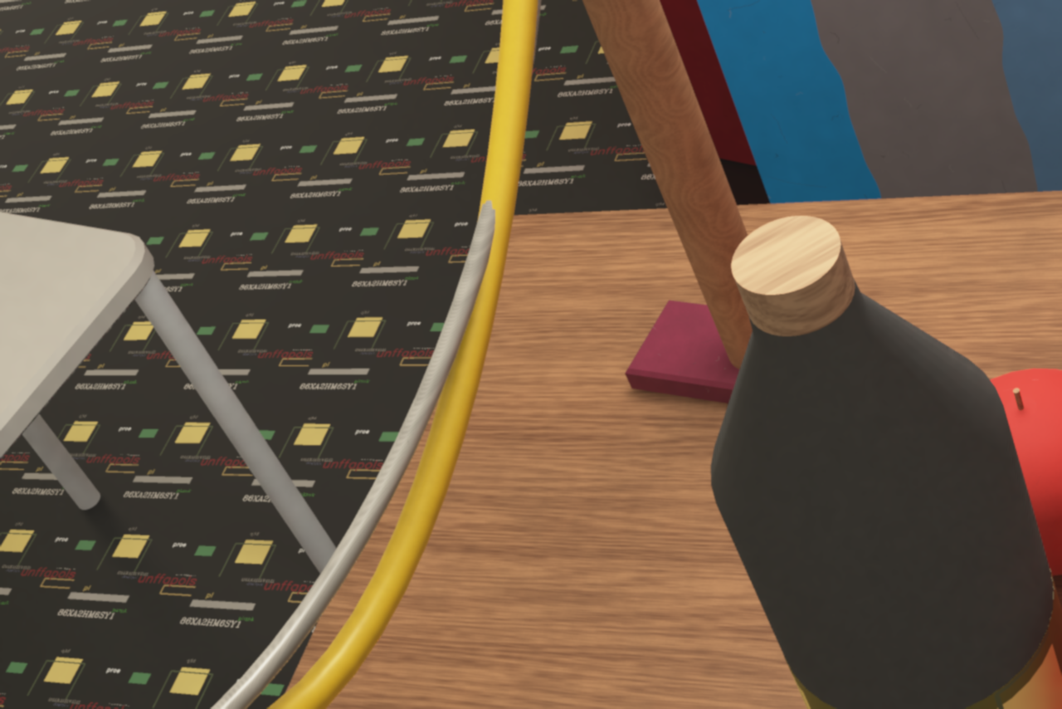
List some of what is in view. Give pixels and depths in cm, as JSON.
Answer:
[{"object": "bottle", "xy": [879, 497], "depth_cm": 54.2}]

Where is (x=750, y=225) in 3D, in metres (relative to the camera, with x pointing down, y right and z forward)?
(-0.067, 0.114, 1.026)

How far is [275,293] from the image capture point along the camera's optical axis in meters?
2.43

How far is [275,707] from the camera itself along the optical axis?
2.231ft

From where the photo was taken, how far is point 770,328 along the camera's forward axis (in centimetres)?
53.0

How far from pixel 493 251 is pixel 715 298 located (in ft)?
0.60

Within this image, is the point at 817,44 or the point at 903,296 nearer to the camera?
the point at 903,296

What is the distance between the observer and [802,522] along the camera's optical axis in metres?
0.55

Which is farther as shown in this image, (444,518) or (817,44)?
(817,44)

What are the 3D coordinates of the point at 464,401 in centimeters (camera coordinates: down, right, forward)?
(1.8, -2.5, 73.9)

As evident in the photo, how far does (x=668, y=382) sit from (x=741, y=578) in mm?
123

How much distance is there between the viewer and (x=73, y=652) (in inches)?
82.93

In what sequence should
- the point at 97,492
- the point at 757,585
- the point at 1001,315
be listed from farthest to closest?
the point at 97,492 > the point at 1001,315 > the point at 757,585

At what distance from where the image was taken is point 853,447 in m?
0.54

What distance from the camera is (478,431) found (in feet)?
3.25

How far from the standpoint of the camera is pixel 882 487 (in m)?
0.54

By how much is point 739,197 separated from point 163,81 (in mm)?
1024

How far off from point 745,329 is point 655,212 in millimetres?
167
